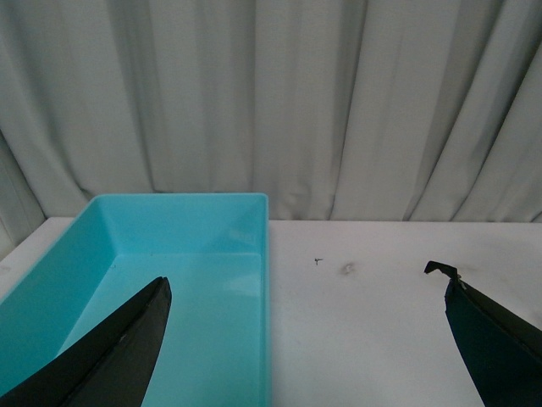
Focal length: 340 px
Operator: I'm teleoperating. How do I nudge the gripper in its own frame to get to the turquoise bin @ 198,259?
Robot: 4.6 inches to the left / 10.0 inches down / 13.0 inches forward.
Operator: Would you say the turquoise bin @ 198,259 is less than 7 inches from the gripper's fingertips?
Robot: No.
